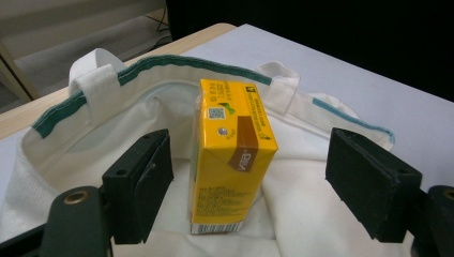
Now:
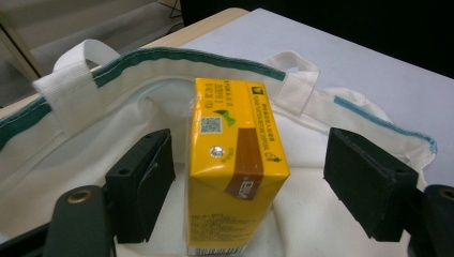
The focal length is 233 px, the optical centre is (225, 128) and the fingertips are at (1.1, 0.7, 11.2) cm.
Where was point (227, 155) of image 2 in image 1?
[230, 134]
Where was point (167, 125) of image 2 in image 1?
[170, 123]
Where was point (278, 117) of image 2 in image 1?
[267, 114]
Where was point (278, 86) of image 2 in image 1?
[266, 89]
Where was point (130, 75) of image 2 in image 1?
[143, 77]
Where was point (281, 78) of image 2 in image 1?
[267, 83]
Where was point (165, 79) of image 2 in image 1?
[169, 83]
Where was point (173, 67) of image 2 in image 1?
[178, 72]
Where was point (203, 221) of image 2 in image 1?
[209, 193]
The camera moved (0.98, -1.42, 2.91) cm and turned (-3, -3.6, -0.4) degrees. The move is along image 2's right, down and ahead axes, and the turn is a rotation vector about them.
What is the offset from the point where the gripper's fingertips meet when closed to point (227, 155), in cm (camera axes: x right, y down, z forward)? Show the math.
Same point in image 1: (230, 134)
Lens distortion: small
With the camera's turn undone = (230, 134) rotated by (3, 3.6, 0.4) degrees = (245, 122)
Parallax in y = 122 - 155 = -33 px
Pixels from centre = 122 - 128 = -6 px
Depth = (focal length * move down - pixels from centre * move ahead) / parallax = (233 * (-1.42) - (-6) * 2.91) / (-33) = (-330.86 - (-17.46)) / (-33) = -313.4 / (-33) = 9.5 cm
Right of the camera = (x - centre x) * depth / focal length = (227 - 225) * 9.5 / 233 = 0.1 cm
Down from the camera = (y - centre y) * depth / focal length = (155 - 128) * 9.5 / 233 = 1.1 cm
Offset = (right, down, depth) - fingertips = (0.1, 1.1, 9.5) - (1.1, 0.7, 11.2) = (-1.0, 0.4, -1.7) cm
Would closing now pinch that exact spot? yes
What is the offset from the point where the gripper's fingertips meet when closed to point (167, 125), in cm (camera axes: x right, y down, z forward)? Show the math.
Same point in image 1: (170, 123)
Lens distortion: small
With the camera's turn undone = (170, 123) rotated by (3, 3.6, 0.4) degrees = (185, 111)
Parallax in x = 185 - 167 = 18 px
Pixels from centre = 185 - 225 = -40 px
Depth = (focal length * move right - pixels from centre * move ahead) / parallax = (233 * 0.98 - (-40) * 2.91) / 18 = (228.34 - (-116.4)) / 18 = 344.74 / 18 = 19.2 cm
Right of the camera = (x - centre x) * depth / focal length = (167 - 225) * 19.2 / 233 = -4.8 cm
Down from the camera = (y - centre y) * depth / focal length = (125 - 128) * 19.2 / 233 = -0.2 cm
Offset = (right, down, depth) - fingertips = (-4.8, -0.2, 19.2) - (1.1, 0.7, 11.2) = (-5.9, -0.9, 8.0) cm
Would closing now pinch that exact spot? no
